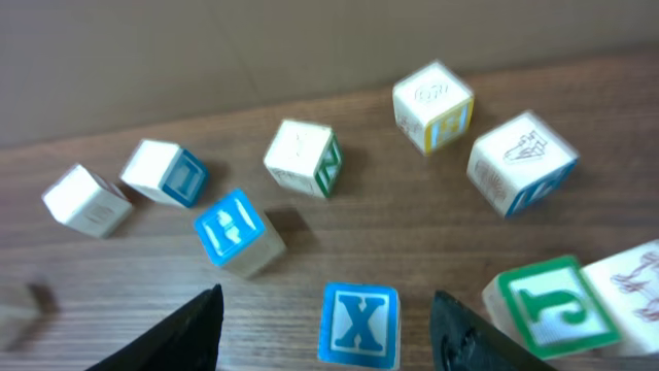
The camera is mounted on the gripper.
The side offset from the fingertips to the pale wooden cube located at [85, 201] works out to 147 mm left.
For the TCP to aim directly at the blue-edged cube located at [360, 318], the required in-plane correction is 13 mm right and 30 mm down.
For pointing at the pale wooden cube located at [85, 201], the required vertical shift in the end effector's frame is down.
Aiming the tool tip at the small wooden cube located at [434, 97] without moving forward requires 55 mm right and 40 mm up.
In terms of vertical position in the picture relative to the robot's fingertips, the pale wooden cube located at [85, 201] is further up.
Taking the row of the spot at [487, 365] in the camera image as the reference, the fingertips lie above it.
